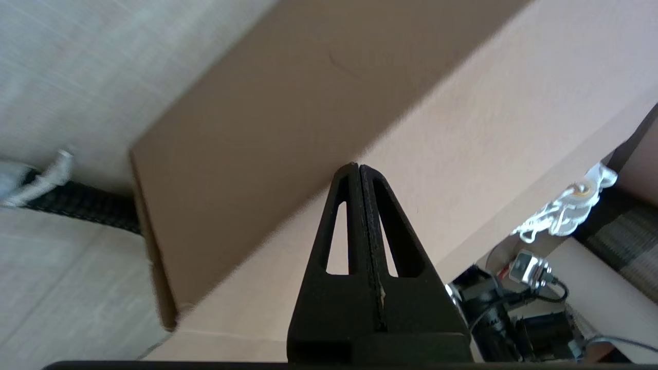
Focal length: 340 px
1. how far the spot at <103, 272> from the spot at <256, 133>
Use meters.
0.230 metres.
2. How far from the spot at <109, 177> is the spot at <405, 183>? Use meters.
0.208 metres.
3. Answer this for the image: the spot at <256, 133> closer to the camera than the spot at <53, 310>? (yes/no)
Yes.
